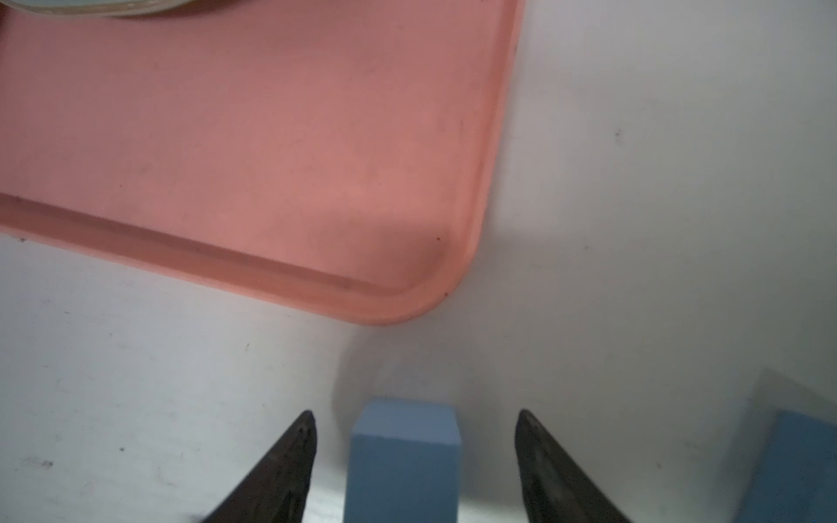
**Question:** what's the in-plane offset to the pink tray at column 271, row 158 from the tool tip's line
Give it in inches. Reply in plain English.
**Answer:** 2.3 in to the left and 2.7 in up, then it's aligned.

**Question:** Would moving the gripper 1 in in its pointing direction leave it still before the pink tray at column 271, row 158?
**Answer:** Yes

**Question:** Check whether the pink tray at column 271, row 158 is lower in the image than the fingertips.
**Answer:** No.

